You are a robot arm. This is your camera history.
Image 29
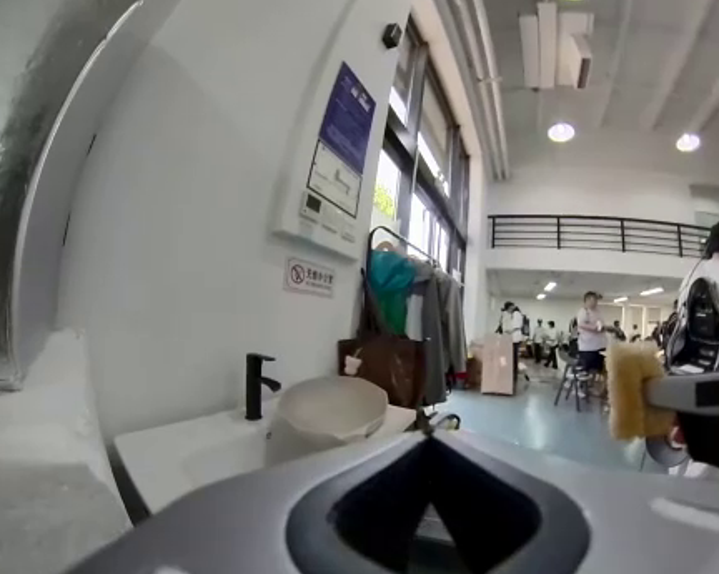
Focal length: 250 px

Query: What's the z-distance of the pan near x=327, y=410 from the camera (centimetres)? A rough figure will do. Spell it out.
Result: seventy-four centimetres
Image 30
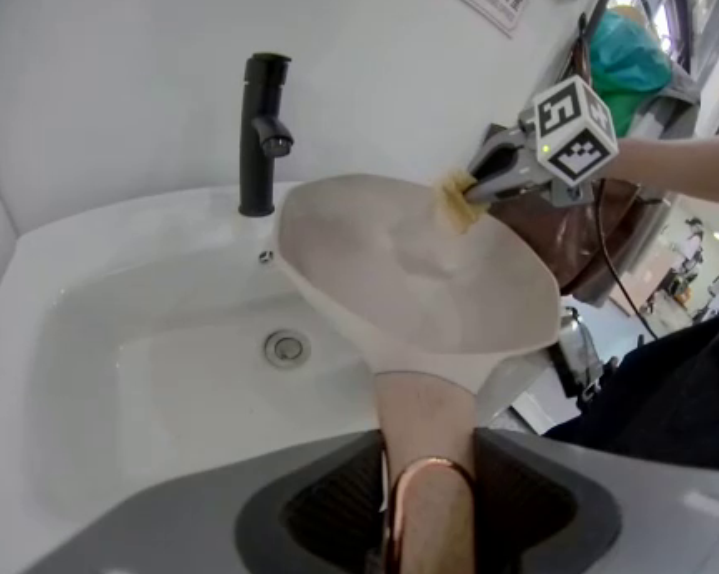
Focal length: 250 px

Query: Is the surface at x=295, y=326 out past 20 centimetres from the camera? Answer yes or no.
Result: yes
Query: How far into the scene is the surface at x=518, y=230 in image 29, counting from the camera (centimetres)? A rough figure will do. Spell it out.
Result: four hundred forty-four centimetres
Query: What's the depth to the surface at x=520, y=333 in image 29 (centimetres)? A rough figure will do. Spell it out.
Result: three hundred sixty-eight centimetres
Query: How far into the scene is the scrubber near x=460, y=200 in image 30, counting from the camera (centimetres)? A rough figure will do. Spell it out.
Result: thirty-one centimetres
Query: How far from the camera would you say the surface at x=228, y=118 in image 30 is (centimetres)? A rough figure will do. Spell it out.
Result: thirty-one centimetres
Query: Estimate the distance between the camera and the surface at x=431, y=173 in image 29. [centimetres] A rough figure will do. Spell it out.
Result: two hundred fifty-three centimetres
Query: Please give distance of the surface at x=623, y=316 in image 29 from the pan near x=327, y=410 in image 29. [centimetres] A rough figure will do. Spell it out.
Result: six hundred thirty-six centimetres
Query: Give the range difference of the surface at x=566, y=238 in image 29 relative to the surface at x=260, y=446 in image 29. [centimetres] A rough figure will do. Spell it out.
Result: three hundred thirty-one centimetres
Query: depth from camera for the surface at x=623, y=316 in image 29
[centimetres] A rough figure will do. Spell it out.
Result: three hundred fifty-five centimetres
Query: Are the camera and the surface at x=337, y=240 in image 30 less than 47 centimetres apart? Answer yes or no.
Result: yes
